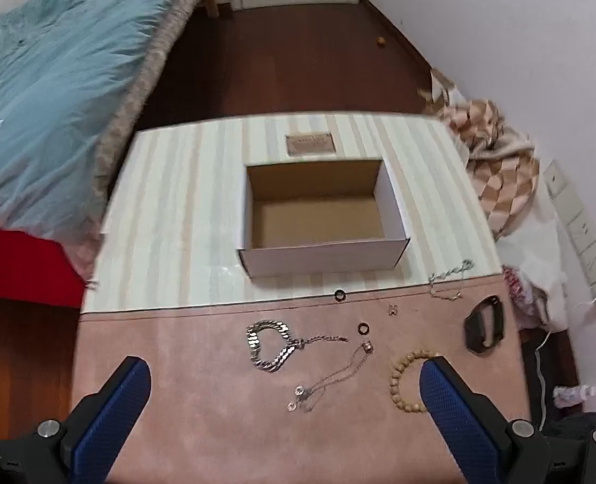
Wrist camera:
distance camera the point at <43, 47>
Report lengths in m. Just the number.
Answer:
0.682
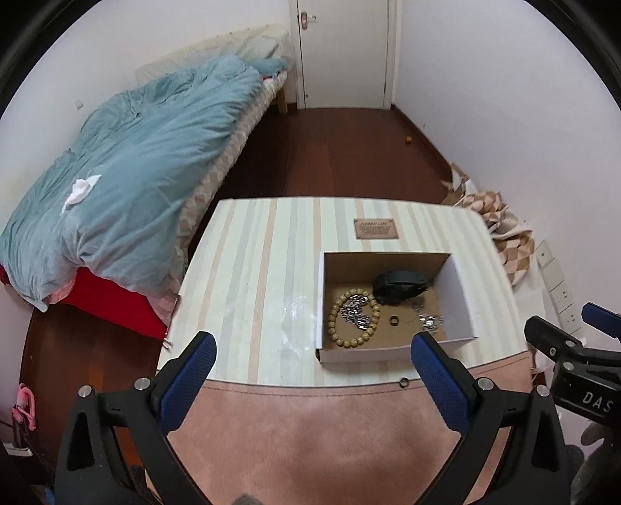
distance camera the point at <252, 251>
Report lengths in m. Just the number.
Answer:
0.384
